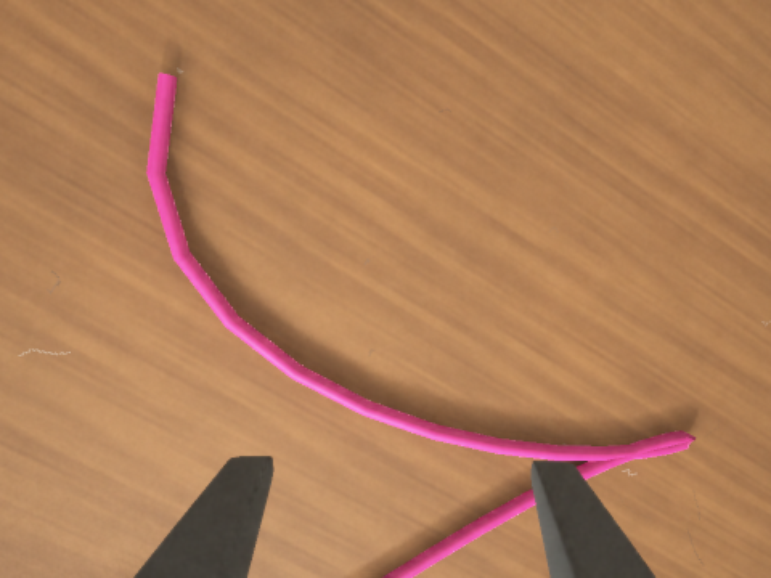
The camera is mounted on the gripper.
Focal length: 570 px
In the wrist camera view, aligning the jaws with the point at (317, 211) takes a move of 0.031 m to the left and 0.013 m up.
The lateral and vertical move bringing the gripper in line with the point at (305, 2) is 0.033 m to the left and 0.077 m up.
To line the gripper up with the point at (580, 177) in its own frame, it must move 0.020 m up.
